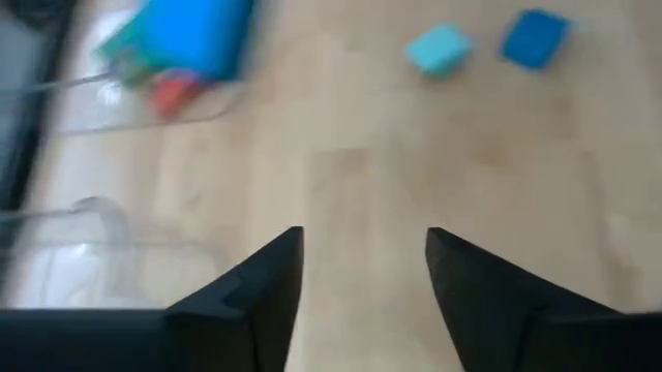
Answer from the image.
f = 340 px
The Euclidean distance from the gripper fingertips to the held blue block @ (198, 36) is 27.6 centimeters.
